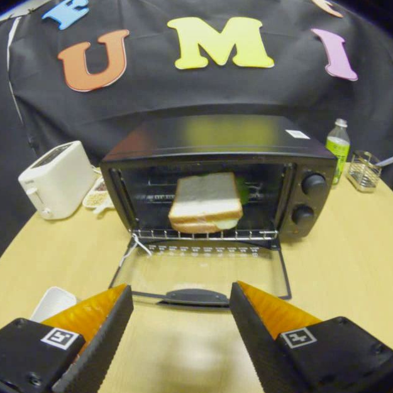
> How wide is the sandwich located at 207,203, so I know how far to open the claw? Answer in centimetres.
10.1 centimeters
